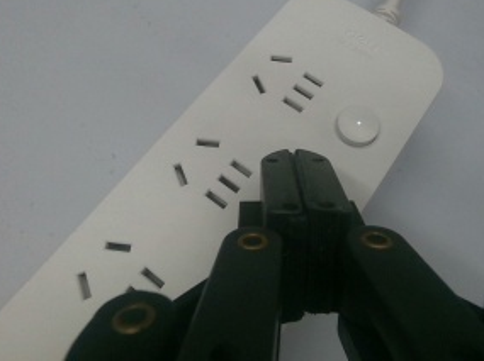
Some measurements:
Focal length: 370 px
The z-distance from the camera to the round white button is 123 mm.
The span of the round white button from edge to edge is 14 mm.
